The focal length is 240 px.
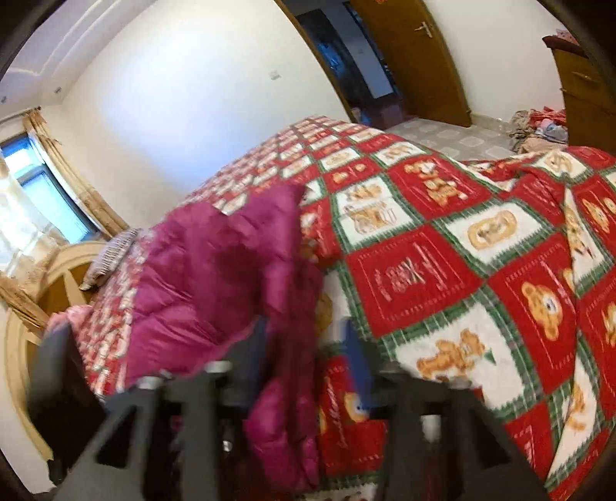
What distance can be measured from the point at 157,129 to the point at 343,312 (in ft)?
7.592

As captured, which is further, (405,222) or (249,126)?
(249,126)

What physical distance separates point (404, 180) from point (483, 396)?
0.264 metres

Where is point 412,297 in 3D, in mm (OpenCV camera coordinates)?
(83, 25, 167)

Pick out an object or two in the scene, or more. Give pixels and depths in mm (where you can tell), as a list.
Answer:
- floor (491, 142): 1089 mm
- jacket (216, 270)
- headboard (42, 293)

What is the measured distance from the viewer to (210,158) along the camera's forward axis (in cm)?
188.6

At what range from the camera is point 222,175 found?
3.387ft

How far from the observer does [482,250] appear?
0.155 m

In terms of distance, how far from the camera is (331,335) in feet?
0.595

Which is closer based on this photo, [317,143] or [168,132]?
[317,143]

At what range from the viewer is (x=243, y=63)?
143.2 centimetres

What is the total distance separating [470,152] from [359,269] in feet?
5.180

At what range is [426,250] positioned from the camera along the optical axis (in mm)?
189

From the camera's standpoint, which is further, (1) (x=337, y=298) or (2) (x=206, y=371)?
(1) (x=337, y=298)

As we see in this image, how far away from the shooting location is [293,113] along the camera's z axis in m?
1.785

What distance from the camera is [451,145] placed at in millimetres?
1299

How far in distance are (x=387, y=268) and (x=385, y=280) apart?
0.042 ft

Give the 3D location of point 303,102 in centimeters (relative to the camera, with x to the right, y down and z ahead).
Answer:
(0.5, -141.3, 173.4)
